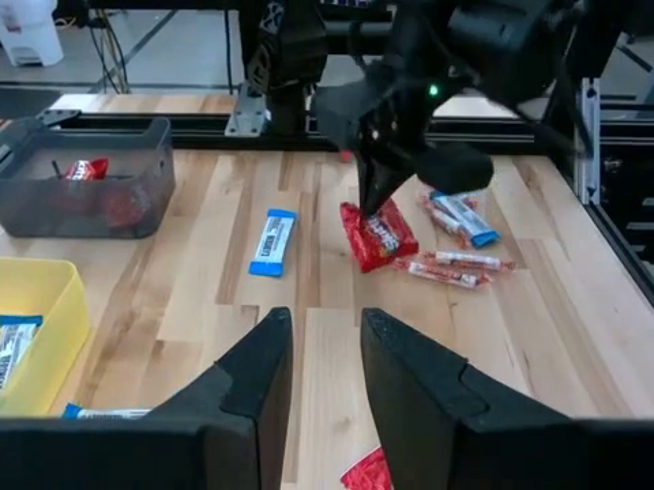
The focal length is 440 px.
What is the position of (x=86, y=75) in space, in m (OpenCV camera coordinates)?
(-1.699, -1.201, 2.969)

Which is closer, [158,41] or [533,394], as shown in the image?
[533,394]

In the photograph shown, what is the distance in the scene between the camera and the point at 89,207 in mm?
434

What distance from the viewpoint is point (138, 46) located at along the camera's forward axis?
321.5 cm

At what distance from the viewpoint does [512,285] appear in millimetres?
444

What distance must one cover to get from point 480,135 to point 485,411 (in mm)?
628

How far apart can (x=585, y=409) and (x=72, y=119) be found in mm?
708

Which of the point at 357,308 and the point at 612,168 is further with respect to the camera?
the point at 612,168

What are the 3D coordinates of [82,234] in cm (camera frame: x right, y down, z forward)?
(-26.9, -1.1, 46.2)

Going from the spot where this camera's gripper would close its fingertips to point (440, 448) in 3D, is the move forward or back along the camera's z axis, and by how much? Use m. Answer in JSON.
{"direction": "back", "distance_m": 0.045}

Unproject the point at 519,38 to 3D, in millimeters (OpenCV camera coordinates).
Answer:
(121, -130, 288)

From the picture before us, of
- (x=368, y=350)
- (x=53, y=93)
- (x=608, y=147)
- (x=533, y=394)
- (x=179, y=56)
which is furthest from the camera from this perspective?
(x=179, y=56)

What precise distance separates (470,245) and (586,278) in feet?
0.37

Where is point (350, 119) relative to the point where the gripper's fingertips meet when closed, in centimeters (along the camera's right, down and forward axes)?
(1.7, -11.5, 22.8)

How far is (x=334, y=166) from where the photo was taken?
59.1cm

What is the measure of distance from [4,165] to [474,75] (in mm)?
498

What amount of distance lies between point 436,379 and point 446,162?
299 mm

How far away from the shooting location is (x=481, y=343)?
1.280 ft

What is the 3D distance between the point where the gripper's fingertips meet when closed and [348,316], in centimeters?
30.0

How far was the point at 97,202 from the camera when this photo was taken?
430 mm

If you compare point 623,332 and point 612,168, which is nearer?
point 623,332

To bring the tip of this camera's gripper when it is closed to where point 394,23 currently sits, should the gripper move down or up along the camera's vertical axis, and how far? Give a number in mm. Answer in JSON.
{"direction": "up", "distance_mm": 197}

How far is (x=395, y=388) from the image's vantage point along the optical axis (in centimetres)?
8.2

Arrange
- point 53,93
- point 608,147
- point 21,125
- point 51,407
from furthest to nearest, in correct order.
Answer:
point 53,93 → point 608,147 → point 21,125 → point 51,407

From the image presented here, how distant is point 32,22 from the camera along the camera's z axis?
2896 mm

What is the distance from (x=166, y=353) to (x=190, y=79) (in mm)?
2816

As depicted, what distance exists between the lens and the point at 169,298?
41.0 centimetres
